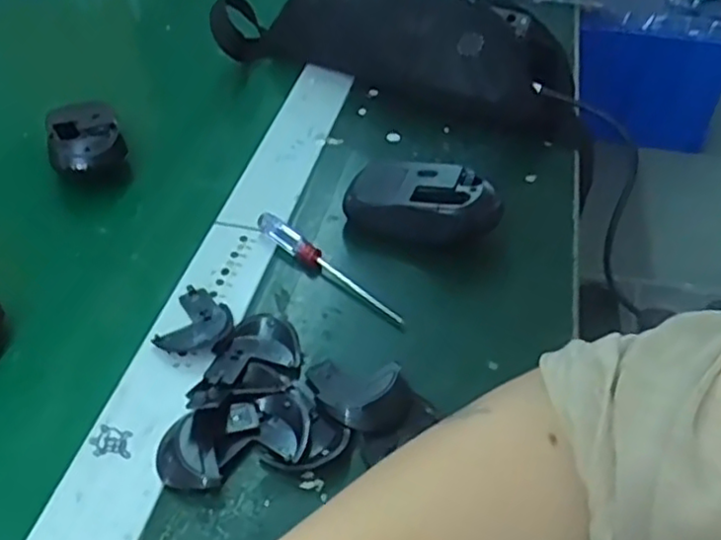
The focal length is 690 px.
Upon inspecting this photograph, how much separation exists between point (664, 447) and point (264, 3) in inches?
43.59

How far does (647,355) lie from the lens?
288 mm

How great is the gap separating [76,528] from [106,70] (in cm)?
82.4

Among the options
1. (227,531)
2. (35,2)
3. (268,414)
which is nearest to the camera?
(227,531)

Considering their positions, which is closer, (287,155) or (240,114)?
(287,155)

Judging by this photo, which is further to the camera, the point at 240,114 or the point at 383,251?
the point at 240,114

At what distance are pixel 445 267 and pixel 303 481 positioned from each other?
0.183m

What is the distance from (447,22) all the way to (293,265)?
0.242 m

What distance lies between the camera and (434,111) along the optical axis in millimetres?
589

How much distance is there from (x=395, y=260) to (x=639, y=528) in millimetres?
248

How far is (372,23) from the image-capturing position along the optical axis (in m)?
0.574

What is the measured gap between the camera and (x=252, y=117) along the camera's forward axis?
27.88 inches

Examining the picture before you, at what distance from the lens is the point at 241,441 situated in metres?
0.352

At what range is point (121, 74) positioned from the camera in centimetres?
100.8

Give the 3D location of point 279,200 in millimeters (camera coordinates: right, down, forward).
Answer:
(-59, -50, 501)

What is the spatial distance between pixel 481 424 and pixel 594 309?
71.4cm

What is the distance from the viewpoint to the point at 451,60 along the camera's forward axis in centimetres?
55.2

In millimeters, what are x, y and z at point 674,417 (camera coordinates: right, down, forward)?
(113, 53, 255)

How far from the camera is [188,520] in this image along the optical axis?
32.5 centimetres

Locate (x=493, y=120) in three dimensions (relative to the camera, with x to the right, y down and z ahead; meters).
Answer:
(0.104, -0.117, 0.552)

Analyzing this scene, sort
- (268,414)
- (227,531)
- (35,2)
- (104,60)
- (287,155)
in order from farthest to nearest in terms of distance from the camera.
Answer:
1. (104,60)
2. (35,2)
3. (287,155)
4. (268,414)
5. (227,531)

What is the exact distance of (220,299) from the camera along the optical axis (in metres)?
0.430
